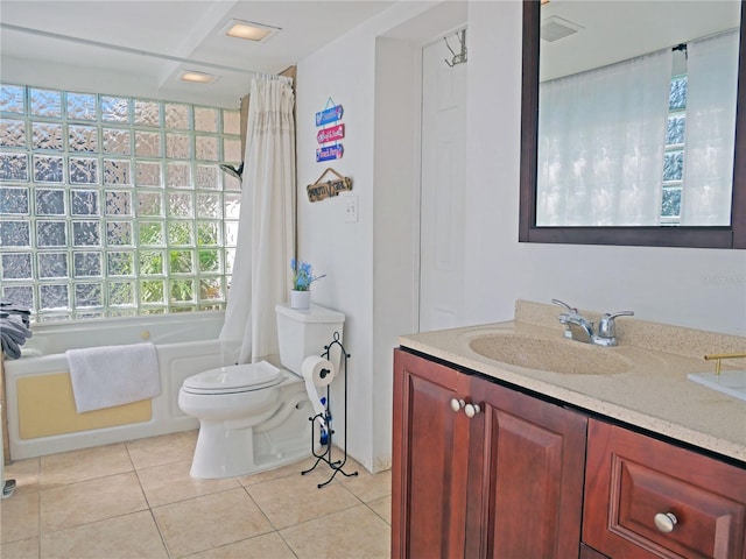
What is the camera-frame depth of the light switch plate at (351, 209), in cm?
264.5
